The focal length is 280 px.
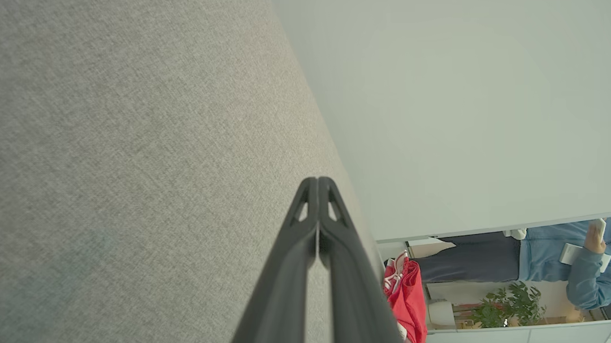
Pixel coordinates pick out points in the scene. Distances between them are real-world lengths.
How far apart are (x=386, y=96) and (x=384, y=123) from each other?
80mm

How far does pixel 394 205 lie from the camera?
0.969 meters

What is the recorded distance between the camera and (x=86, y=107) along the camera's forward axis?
12.4 cm

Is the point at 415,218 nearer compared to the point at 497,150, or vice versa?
the point at 497,150

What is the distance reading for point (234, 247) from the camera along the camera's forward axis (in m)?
0.192

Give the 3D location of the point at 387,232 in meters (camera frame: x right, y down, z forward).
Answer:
(0.325, 0.237, 1.064)

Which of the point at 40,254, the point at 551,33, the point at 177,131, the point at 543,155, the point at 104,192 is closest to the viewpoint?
the point at 40,254

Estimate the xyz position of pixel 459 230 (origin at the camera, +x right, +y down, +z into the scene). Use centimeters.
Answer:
(57.0, 21.8, 99.2)

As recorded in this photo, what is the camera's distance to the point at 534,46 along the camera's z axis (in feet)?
1.944

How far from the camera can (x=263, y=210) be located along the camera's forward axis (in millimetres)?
226

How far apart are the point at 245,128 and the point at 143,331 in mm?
149

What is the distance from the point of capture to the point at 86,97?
12.4 centimetres

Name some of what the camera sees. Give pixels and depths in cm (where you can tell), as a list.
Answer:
- person (568,256)
- potted plant (505,304): 362.2 cm
- garment (407,304): 53.7 cm

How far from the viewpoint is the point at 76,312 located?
0.375ft

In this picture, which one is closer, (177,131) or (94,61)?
(94,61)

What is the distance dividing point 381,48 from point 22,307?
2.365ft

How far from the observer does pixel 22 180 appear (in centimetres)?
10.2

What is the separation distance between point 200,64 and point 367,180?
791 mm
